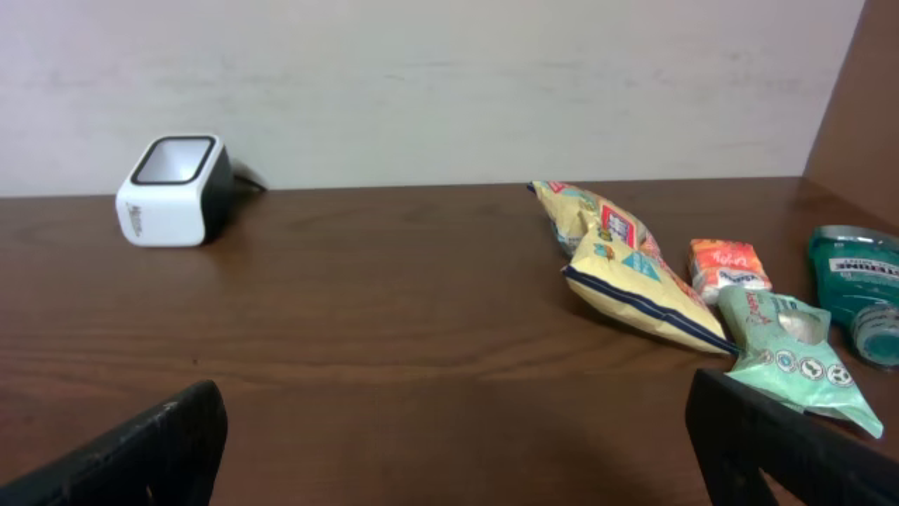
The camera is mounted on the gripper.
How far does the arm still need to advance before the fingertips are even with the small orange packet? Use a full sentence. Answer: Measured along the approach axis, the fingertips are short of the small orange packet by 0.282 meters.
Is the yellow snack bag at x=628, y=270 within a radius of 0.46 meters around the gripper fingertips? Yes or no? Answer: Yes.
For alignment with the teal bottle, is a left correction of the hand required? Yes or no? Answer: No.
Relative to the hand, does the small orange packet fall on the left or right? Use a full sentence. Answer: To grasp the small orange packet, the jaws have to slide right.
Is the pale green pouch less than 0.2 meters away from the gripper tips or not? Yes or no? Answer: No.
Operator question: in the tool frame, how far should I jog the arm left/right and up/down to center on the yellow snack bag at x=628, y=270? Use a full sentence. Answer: The gripper should go 0.128 meters to the right and 0.075 meters down.
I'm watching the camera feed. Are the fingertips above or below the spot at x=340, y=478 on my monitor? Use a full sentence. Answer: The fingertips appear above the spot at x=340, y=478 in the picture.
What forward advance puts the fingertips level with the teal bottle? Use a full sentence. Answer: In the pointing direction, the distance still to close between the jaws and the teal bottle is 0.237 meters.
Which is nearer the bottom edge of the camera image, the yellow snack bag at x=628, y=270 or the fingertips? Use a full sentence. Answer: The fingertips are nearer the bottom of the camera image than the yellow snack bag at x=628, y=270.
